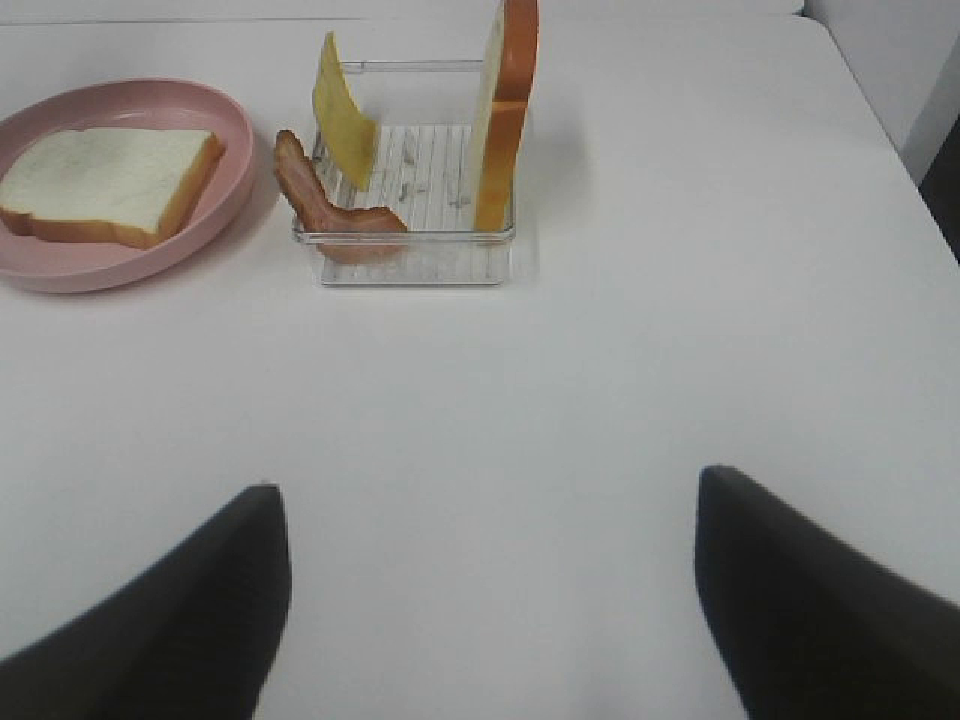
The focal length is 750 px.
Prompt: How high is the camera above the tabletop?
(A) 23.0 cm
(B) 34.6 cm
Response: B

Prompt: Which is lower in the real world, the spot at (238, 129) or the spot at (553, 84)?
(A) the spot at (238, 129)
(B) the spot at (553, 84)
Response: B

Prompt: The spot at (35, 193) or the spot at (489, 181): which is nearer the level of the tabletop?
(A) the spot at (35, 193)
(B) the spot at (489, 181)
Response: A

